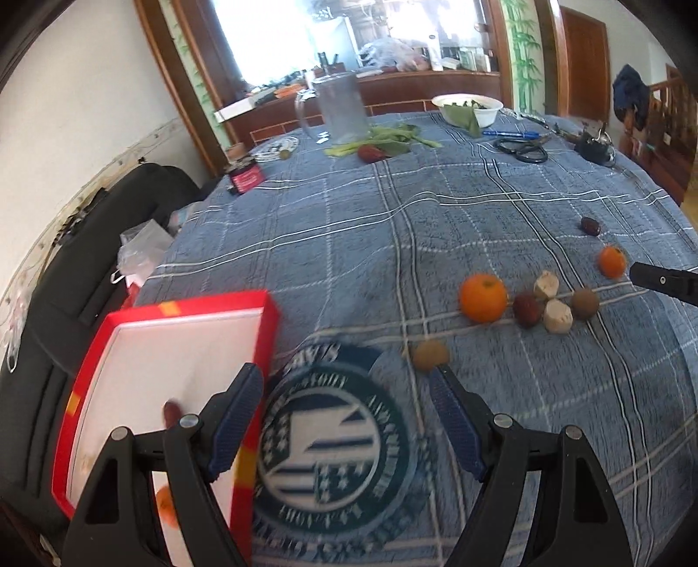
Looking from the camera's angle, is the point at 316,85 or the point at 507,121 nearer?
the point at 316,85

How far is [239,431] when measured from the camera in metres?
0.08

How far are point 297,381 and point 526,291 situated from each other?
18.7cm

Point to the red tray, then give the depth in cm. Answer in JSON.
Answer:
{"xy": [266, 332], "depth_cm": 19.4}

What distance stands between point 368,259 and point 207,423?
183 millimetres

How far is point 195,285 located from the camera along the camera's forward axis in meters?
0.29

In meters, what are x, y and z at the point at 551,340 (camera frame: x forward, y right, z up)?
(0.149, 0.145, -0.032)

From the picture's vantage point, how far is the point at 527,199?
0.25 metres

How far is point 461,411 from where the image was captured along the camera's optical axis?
0.08 meters

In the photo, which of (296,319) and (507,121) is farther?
(507,121)

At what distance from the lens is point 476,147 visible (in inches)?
13.77

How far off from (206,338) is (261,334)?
7.6 centimetres

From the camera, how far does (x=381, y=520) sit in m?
0.11

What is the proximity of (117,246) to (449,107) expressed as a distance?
1.17 metres

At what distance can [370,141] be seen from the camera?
1.317ft

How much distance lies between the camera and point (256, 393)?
0.10 metres

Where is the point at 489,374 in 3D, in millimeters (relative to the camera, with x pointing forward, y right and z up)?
(150, 91, -51)

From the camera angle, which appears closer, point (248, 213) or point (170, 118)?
point (248, 213)
